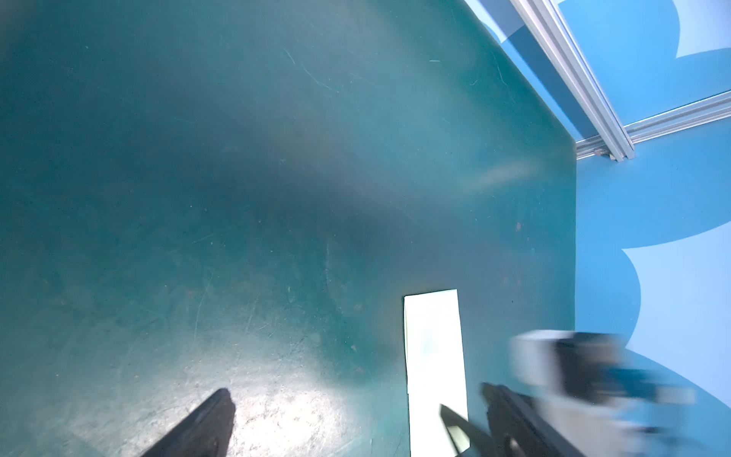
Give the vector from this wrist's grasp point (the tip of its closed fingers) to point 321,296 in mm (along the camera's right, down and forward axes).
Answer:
(-38, -3, 147)

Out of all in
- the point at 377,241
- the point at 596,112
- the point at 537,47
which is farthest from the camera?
the point at 596,112

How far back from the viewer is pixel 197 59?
0.194m

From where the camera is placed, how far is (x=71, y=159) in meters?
0.155

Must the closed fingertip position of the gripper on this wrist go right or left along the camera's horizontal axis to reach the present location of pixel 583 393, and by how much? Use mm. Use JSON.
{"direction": "right", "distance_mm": 126}

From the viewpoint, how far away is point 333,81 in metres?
0.259

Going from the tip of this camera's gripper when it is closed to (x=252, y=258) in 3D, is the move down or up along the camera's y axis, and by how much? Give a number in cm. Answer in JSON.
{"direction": "up", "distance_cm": 3.8}

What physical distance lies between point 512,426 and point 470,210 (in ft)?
1.115

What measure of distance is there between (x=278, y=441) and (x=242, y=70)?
0.290 meters

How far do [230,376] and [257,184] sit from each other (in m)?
0.143

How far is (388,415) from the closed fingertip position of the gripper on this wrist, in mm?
226

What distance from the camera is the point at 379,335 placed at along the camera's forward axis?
0.908 ft

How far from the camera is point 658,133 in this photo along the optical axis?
0.550 meters

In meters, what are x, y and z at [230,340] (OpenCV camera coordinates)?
(-0.102, 0.071, 0.197)

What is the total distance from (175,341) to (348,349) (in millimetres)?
144

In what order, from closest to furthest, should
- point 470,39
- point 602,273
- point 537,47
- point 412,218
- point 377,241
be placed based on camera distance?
point 377,241, point 412,218, point 470,39, point 537,47, point 602,273

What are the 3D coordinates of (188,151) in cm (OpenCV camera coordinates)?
(-12.8, -6.2, 18.8)

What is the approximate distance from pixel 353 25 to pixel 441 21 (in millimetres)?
168

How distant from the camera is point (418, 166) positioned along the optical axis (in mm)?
324

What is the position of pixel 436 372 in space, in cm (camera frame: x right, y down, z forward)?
(9.3, 15.4, 32.4)

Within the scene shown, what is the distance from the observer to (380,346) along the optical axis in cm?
27.7

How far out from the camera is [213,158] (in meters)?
0.196

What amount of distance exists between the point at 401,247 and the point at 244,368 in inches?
7.49

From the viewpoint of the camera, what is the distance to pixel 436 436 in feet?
1.052

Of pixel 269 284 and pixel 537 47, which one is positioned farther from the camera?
pixel 537 47

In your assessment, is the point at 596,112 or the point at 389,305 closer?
the point at 389,305
